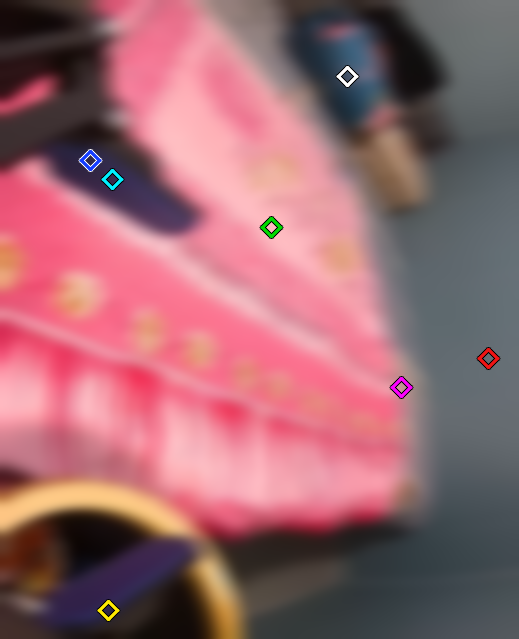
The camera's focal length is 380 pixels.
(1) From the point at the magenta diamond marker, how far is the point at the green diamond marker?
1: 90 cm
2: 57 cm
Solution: 1
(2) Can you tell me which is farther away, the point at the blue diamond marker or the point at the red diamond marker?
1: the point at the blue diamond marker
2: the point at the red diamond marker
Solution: 2
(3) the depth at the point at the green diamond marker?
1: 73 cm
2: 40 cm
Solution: 1
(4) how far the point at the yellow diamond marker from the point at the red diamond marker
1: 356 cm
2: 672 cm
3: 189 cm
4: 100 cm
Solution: 3
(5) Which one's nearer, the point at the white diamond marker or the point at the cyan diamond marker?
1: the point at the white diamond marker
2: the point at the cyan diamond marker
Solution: 2
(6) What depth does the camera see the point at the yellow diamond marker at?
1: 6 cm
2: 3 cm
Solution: 1
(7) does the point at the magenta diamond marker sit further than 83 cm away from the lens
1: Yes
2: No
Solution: 1
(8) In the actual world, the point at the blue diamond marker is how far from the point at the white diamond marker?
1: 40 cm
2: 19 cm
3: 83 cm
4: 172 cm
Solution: 4
